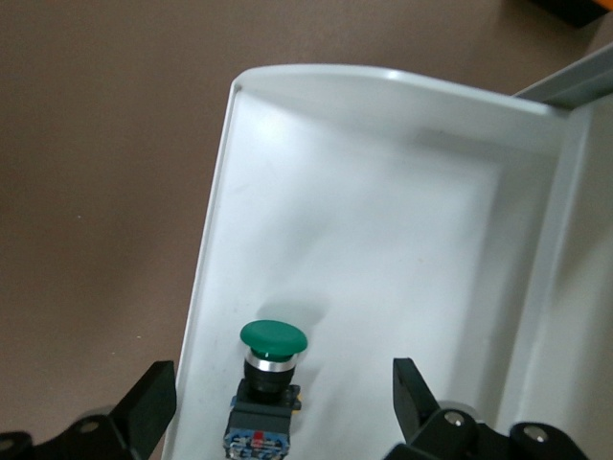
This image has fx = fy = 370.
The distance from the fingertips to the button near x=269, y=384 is 0.045 m.
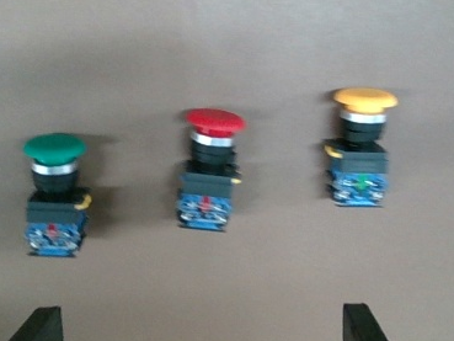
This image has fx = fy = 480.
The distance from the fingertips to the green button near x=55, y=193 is 0.182 m.
